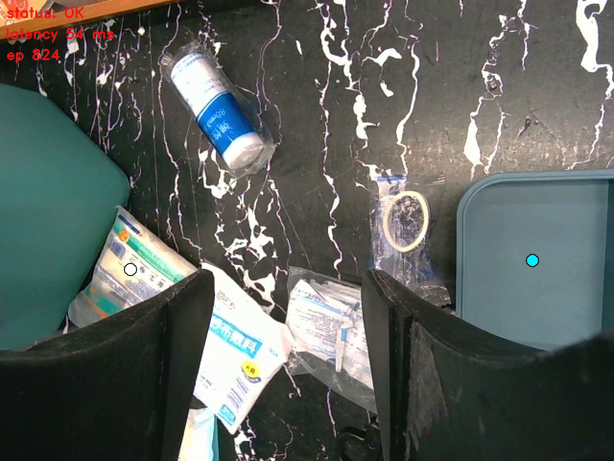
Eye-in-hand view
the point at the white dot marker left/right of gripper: left
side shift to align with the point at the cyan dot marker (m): right by 0.14
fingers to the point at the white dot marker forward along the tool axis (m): 0.09
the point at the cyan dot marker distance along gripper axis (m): 0.04
